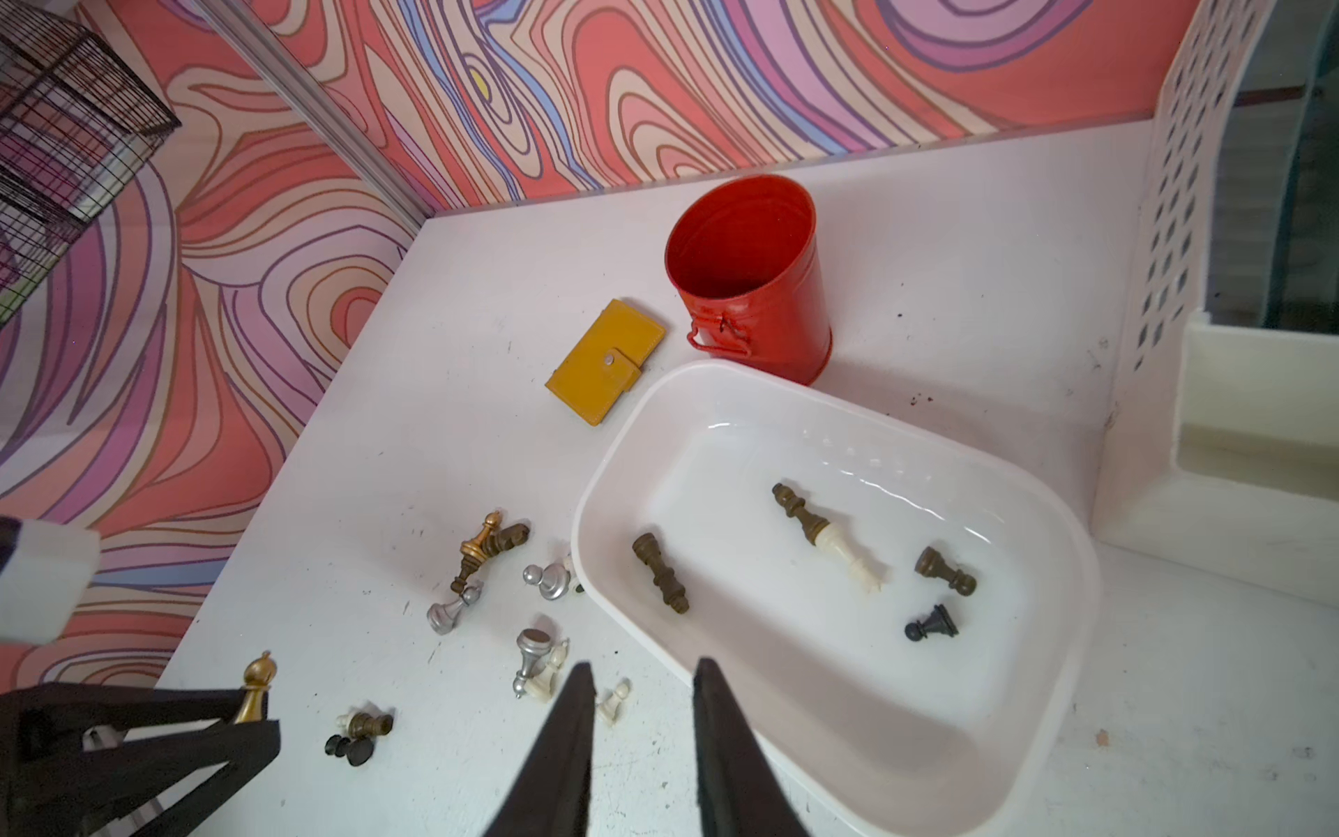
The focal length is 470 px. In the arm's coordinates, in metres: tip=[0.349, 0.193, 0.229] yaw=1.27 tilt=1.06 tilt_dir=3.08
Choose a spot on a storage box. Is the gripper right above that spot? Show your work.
Storage box: at (797, 427)
Going straight down, the gripper lands at: (797, 713)
Gap right in the image ≈ 0.028 m
Gap up in the image ≈ 0.154 m
Image right, in the arm's axes = (cos(yaw), sin(yaw)) = (cos(1.27), sin(1.27)) = (0.296, 0.955)
Image up, in the arm's axes = (-sin(yaw), cos(yaw)) = (-0.955, 0.296)
Move = gap right × image right + gap up × image up = 0.028 × (0.296, 0.955) + 0.154 × (-0.955, 0.296) = (-0.139, 0.072) m
Goal = tip + move = (0.349, 0.193) + (-0.139, 0.072) = (0.210, 0.265) m
Distance to move = √((-0.139)² + 0.072²) = 0.157 m
Lined up (within 0.02 m)? 0.157 ≥ 0.02, so no
